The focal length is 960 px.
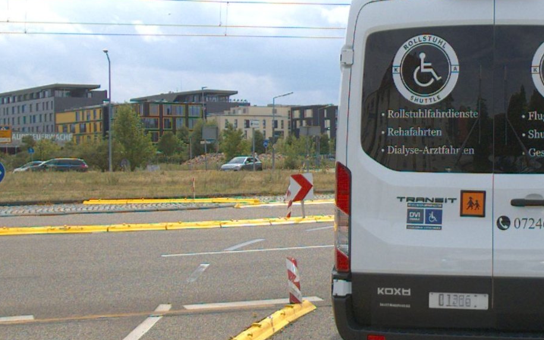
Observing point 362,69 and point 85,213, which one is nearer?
point 362,69

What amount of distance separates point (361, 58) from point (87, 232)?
12.4m

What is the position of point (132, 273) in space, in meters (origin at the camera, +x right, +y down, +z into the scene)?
(-1.67, 1.20, 11.96)

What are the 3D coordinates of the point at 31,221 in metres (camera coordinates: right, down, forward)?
(-4.84, 0.99, 20.39)

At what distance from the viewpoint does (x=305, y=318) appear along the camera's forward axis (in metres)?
8.81

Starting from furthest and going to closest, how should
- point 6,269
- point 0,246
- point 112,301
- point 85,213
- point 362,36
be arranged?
point 85,213 → point 0,246 → point 6,269 → point 112,301 → point 362,36

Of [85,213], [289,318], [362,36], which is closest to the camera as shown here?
[362,36]

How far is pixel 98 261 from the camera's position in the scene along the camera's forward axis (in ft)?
43.7

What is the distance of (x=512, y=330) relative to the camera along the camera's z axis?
17.3ft

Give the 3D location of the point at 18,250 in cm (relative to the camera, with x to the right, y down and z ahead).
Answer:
(-370, 113, 1476)

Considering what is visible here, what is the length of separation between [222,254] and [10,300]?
154 inches

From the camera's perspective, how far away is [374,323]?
5431 mm

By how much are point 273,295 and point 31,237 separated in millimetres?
8212

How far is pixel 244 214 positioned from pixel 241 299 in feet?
36.4

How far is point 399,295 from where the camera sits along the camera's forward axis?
544 cm

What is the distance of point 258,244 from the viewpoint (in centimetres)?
1517

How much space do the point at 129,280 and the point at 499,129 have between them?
688 centimetres

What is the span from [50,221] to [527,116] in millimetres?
16120

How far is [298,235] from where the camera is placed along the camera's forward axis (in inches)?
642

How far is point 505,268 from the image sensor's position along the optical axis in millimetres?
5232

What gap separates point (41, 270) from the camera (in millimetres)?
12605

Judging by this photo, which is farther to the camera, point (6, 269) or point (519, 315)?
point (6, 269)

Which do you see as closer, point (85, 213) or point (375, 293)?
point (375, 293)
